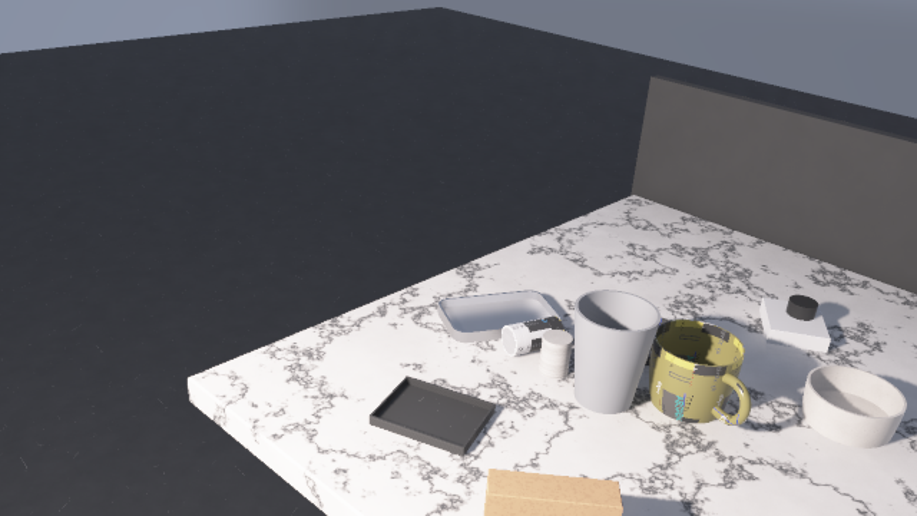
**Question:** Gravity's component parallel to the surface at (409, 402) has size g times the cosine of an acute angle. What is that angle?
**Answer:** 90°

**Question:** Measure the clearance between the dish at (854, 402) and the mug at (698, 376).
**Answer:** 70 millimeters

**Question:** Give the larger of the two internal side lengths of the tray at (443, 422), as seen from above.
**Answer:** 92 millimeters

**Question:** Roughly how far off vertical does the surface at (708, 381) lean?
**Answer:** 2°

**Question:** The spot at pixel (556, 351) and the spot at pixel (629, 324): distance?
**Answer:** 78 millimeters

